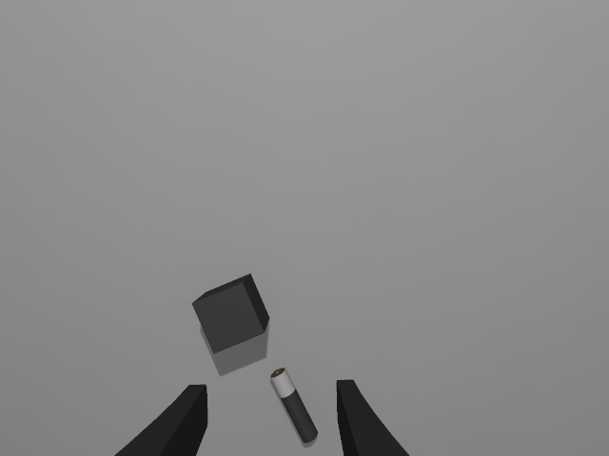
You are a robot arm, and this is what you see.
Is the distance from the camera to the cube at (231,313) smaller than the distance from the camera to pixel (413,442)? Write 1 for yes and 0 for no. -> 1
Is the battery at (294,405) in excess of 4 inches from the lens? Write 1 for yes and 0 for no. -> 1
what is distance between the battery at (294,405) and the cube at (231,313)
[inches] Roughly is fine. -> Approx. 3 inches.
